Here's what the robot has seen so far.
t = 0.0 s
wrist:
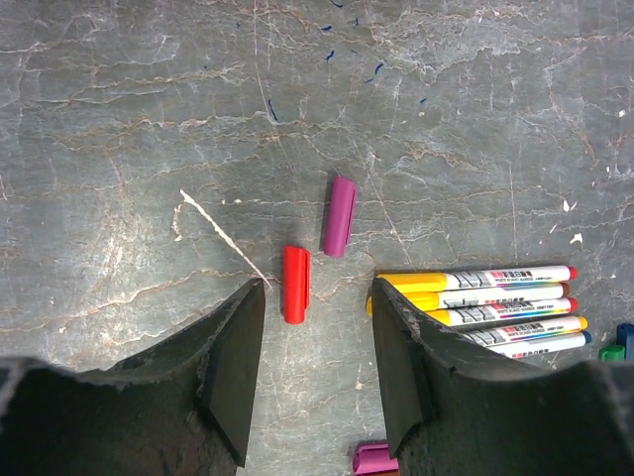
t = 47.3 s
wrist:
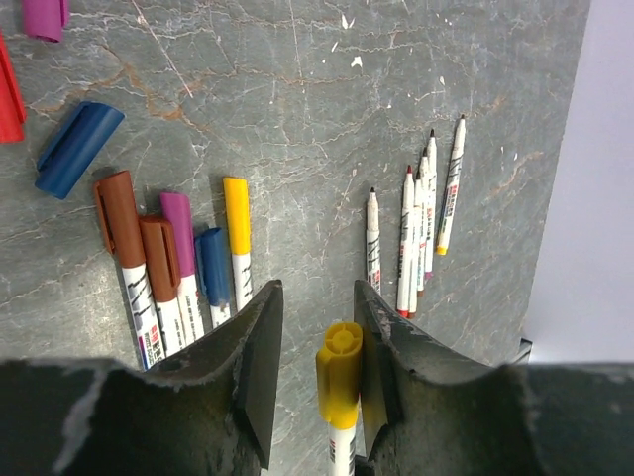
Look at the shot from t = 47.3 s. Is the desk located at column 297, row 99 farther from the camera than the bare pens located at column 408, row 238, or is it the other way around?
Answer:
bare pens
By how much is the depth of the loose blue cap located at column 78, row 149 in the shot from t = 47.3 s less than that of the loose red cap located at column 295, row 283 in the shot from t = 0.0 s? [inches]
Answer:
2.1
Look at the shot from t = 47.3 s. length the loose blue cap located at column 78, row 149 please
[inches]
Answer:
1.6
